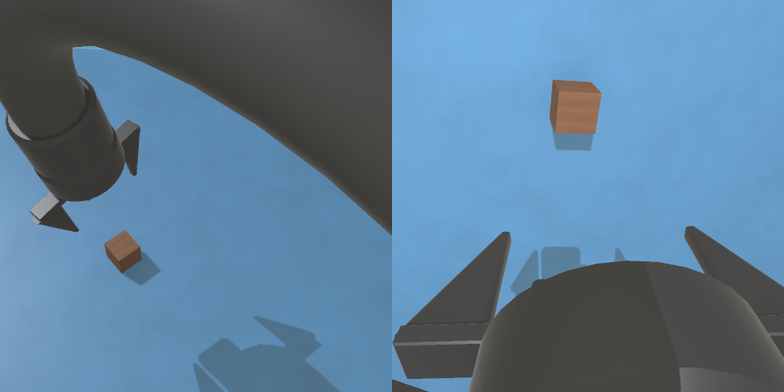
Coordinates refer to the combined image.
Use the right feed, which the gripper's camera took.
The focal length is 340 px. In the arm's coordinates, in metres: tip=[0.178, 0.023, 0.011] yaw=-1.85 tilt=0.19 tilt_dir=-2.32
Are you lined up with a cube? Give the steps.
Cube: at (574, 107)
Spot straight below the gripper: (555, 130)
Error right in the picture ~ 0.011 m
Error up in the picture ~ 0.015 m
Picture right, in the arm's axes = (cos(yaw), sin(yaw)) = (cos(-1.85), sin(-1.85)) = (-0.276, -0.961)
Picture up, in the arm's axes = (-sin(yaw), cos(yaw)) = (0.961, -0.276)
Move = error right * picture right + error up * picture up = 0.011 * (-0.276, -0.961) + 0.015 * (0.961, -0.276) = (0.011, -0.015) m
Goal = tip + move = (0.178, 0.023) + (0.011, -0.015) = (0.189, 0.008) m
Distance to move = sqrt(0.011**2 + (-0.015)**2) = 0.019 m
Lined up (within 0.02 m)? 0.019 < 0.02, so yes
